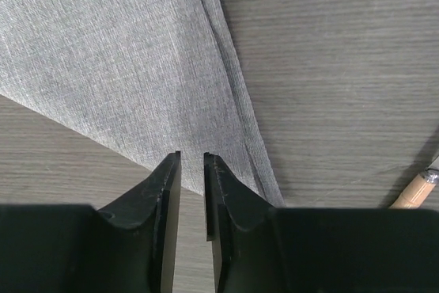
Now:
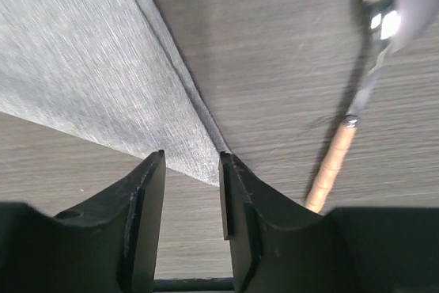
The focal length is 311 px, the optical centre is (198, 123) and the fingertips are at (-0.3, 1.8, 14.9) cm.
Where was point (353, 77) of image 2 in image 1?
out of view
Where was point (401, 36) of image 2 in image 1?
out of view
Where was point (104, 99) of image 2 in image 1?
[149, 119]
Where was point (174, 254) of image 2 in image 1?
[204, 275]
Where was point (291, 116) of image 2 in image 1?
[360, 159]
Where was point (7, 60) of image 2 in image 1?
[56, 63]
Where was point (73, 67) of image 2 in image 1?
[123, 79]
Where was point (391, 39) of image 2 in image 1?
out of view
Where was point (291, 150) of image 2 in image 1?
[352, 193]
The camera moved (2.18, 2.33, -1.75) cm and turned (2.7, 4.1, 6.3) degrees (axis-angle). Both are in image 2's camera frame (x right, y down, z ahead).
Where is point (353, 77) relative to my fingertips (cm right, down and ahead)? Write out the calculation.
Same point in image 1: out of view, so can't triangulate
Depth by eye ≈ 18.0 cm
Right of the camera = (x - centre x) × depth / focal length = (353 - 198) × 18.0 / 311 = 9.0 cm
Down from the camera = (y - centre y) × depth / focal length = (77 - 123) × 18.0 / 311 = -2.7 cm
From the fingertips = (right, down, depth) - fingertips = (9.0, -2.7, 18.0) - (-0.3, 1.8, 14.9) = (9.3, -4.5, 3.1) cm
Between the fingers? no
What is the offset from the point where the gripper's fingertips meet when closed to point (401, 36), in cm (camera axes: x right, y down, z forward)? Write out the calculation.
Same point in image 1: out of view, so can't triangulate
Depth by eye ≈ 15.7 cm
Right of the camera ≈ 10.4 cm
Down from the camera ≈ -4.5 cm
From the fingertips = (right, down, depth) - fingertips = (10.4, -4.5, 15.7) - (-0.3, 1.8, 14.9) = (10.7, -6.3, 0.8) cm
Between the fingers? no
